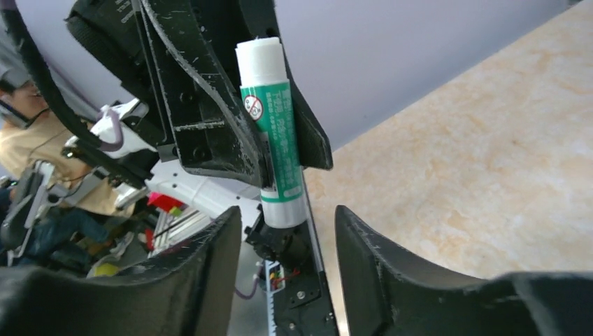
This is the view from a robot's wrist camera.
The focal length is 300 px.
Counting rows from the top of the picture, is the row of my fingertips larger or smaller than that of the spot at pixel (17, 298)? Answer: smaller
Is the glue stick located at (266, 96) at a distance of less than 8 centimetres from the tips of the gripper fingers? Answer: yep
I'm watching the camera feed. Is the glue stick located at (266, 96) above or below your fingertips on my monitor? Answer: above
